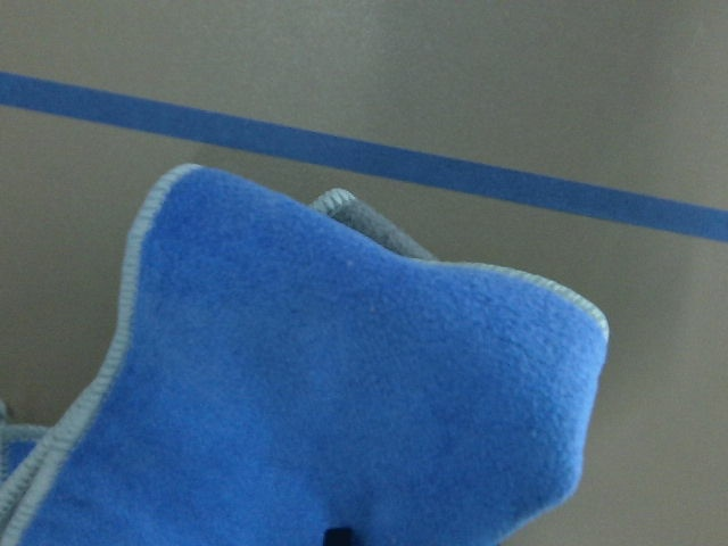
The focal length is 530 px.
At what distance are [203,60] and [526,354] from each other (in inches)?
5.33

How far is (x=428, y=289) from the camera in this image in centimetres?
14.3

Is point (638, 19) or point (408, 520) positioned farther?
point (638, 19)

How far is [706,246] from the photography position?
7.16 inches

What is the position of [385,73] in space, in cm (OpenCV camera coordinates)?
(0.6, -6.5, 17.4)

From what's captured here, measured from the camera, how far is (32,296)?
0.177 metres

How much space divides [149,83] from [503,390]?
0.145 metres

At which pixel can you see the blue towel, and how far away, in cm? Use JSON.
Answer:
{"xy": [342, 408], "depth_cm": 14.7}

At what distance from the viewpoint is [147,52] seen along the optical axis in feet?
0.561

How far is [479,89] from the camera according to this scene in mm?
175

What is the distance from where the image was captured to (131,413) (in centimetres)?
15.7

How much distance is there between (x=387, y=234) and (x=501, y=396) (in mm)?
63

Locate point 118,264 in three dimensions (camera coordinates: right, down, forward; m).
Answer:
(-0.083, -0.002, 0.177)

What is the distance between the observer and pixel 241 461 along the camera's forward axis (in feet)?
0.507

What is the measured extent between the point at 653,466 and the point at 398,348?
11.7cm

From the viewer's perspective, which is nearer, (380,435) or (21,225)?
(380,435)

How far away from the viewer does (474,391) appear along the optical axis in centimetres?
13.6
